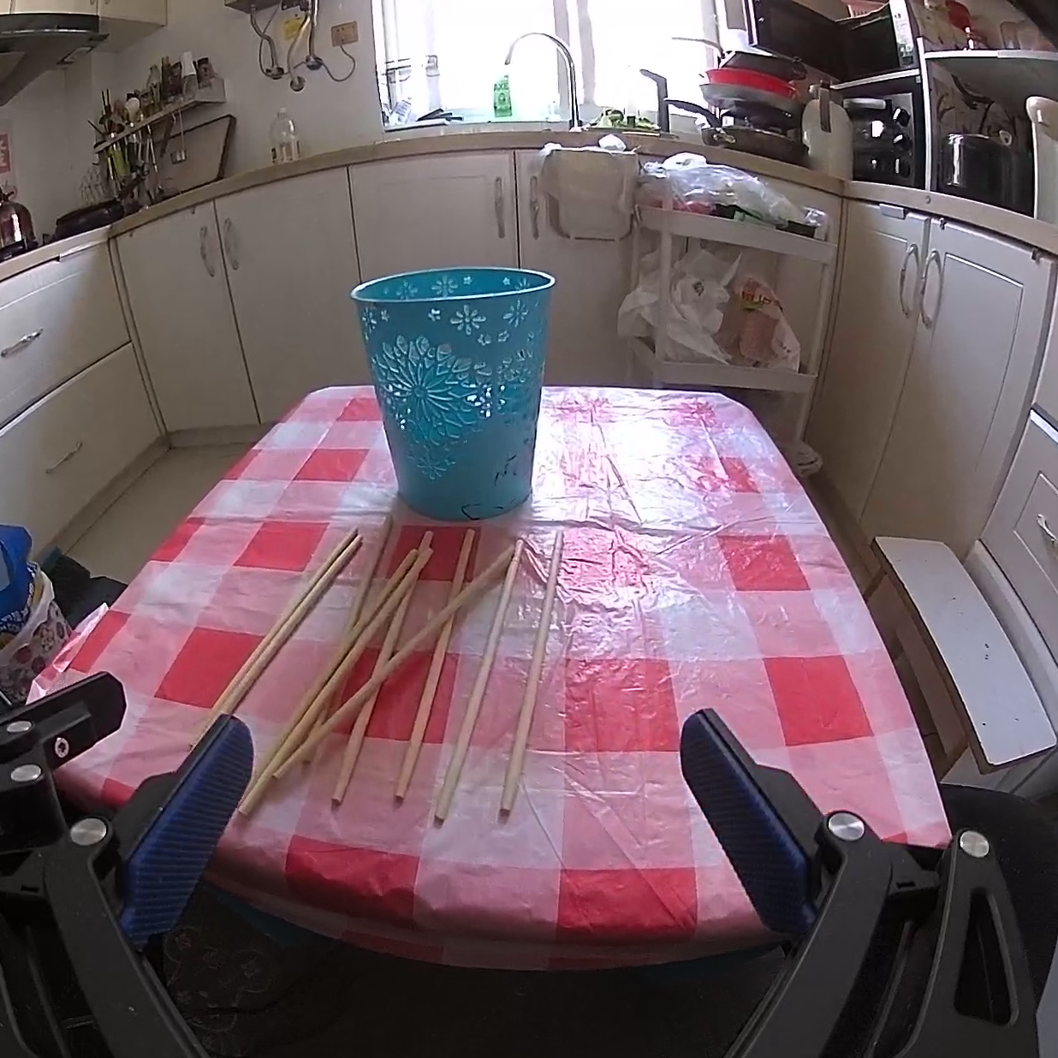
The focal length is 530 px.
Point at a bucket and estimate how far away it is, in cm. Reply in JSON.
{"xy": [455, 341], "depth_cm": 27.7}
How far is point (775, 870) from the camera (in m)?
0.070
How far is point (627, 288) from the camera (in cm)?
99.9
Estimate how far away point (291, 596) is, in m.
0.318
